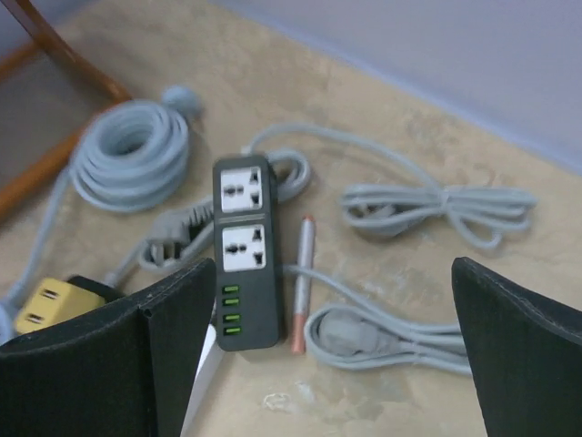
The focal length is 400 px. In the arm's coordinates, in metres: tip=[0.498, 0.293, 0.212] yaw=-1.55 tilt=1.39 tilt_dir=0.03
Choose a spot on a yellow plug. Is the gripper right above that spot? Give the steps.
Yellow plug: pixel (61, 300)
Going straight down, the gripper lands at: (346, 349)
Offset right in the image ≈ -0.201 m
Offset up in the image ≈ 0.026 m
Image right, in the arm's axes = (cos(yaw), sin(yaw)) = (cos(-1.55), sin(-1.55)) = (0.021, -1.000)
Image up, in the arm's axes = (-sin(yaw), cos(yaw)) = (1.000, 0.021)
Move = offset right · image right + offset up · image up = -0.201 · (0.021, -1.000) + 0.026 · (1.000, 0.021) = (0.022, 0.202) m
Goal = tip + move = (0.498, 0.293) + (0.022, 0.202) = (0.520, 0.495) m
Length of the move = √(0.022² + 0.202²) = 0.203 m
Lined up (within 0.02 m)? 0.203 ≥ 0.02, so no
